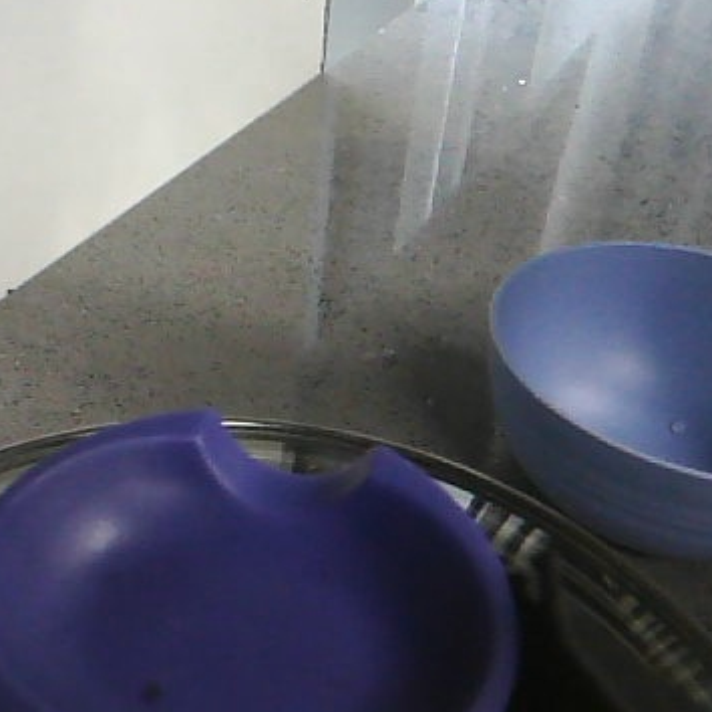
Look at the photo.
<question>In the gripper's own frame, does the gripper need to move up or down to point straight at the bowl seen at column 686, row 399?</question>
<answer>Down.</answer>
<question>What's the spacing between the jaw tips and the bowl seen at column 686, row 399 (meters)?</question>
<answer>0.359 m.</answer>
